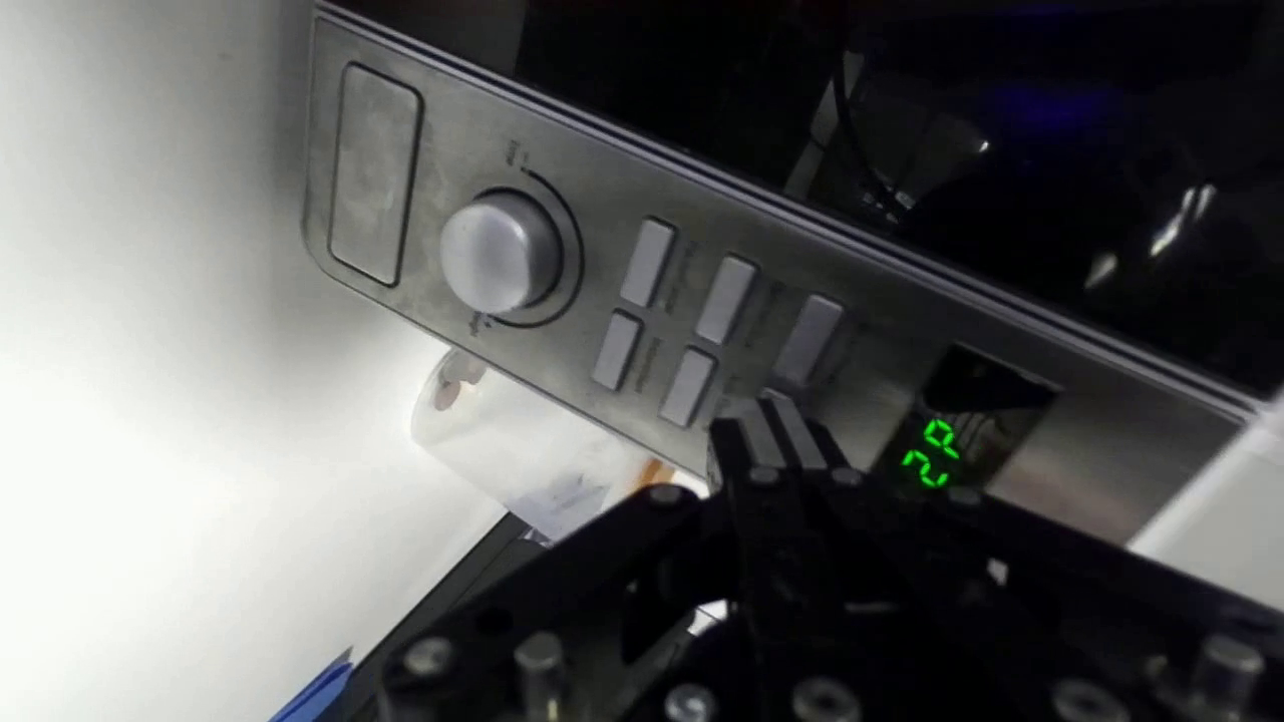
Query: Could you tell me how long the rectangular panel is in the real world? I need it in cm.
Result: 6.4 cm
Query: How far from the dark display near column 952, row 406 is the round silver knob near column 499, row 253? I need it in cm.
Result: 12.1 cm
